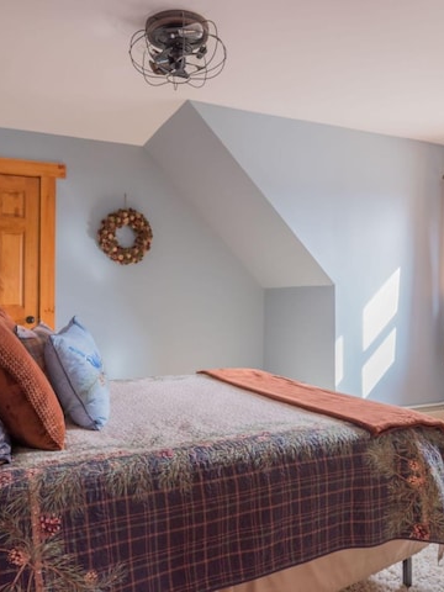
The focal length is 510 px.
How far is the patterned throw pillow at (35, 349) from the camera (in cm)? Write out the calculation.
Edges: (15, 326), (46, 368)
Physical span ~ 19.8 cm
Span in the image = sqrt((46 - 15)**2 + (368 - 326)**2) = 52 px
Depth = focal length * physical span / span in the image = 510 * 19.8 / 52 = 194.2 cm
